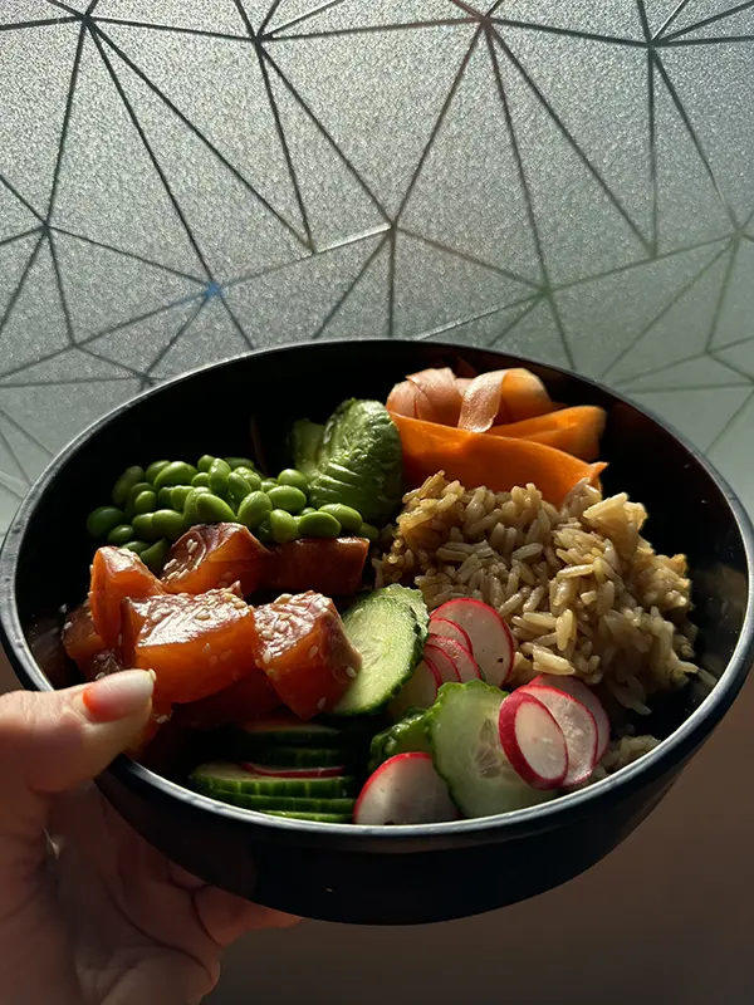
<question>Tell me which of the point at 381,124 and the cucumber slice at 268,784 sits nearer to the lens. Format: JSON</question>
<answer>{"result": "cucumber slice at 268,784"}</answer>
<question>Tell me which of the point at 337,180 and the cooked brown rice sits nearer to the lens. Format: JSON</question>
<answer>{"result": "cooked brown rice"}</answer>
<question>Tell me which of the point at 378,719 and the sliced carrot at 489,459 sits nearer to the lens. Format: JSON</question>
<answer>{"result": "point at 378,719"}</answer>
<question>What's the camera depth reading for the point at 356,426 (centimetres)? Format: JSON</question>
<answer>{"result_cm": 40.2}</answer>
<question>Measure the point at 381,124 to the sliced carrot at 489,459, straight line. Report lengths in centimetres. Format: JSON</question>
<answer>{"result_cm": 10.9}</answer>
